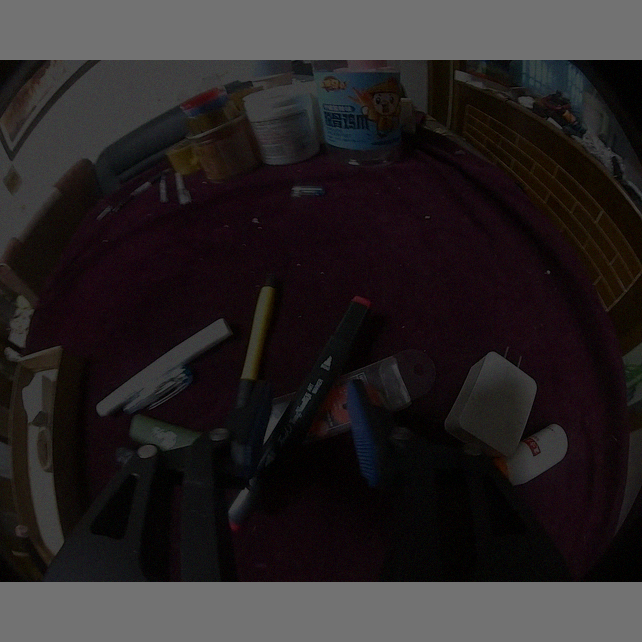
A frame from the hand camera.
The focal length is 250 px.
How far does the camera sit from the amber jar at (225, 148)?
23.7 centimetres
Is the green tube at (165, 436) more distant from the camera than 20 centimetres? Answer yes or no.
no
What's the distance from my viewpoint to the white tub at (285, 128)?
22.6 centimetres
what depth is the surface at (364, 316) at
13.4 centimetres
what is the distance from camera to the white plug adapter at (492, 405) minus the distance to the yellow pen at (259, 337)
-5.8 centimetres
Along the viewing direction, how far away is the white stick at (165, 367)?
15.2 centimetres
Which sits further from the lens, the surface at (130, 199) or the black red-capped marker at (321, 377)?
the surface at (130, 199)
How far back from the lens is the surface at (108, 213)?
35.1 centimetres
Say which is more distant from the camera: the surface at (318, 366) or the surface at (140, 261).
the surface at (140, 261)
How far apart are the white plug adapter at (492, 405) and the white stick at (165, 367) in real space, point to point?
20.4 centimetres
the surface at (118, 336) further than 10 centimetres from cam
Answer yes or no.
yes
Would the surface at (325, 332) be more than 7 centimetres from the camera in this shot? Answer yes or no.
yes
